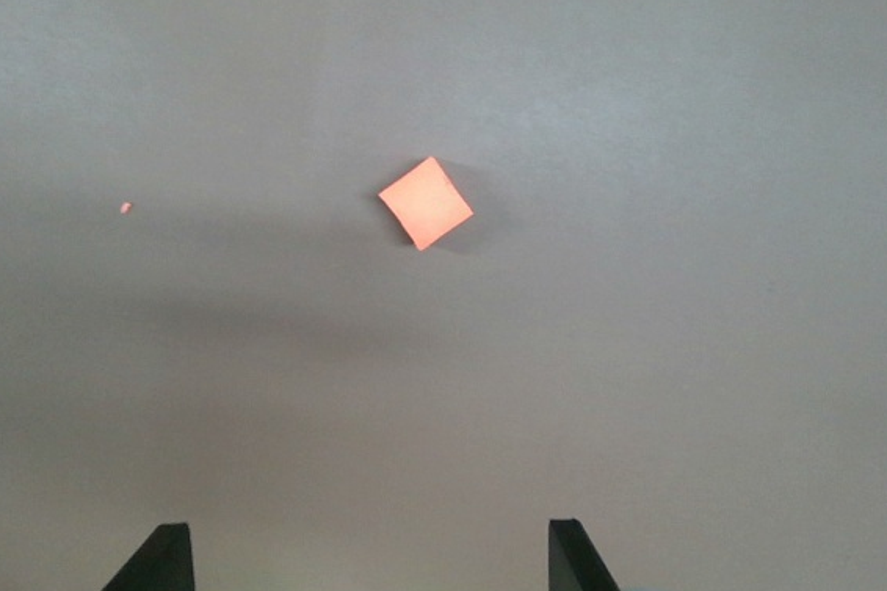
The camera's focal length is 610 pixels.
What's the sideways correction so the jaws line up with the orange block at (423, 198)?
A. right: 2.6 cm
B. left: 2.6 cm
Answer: A. right: 2.6 cm
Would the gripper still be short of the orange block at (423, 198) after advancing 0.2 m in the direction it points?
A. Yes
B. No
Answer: A. Yes
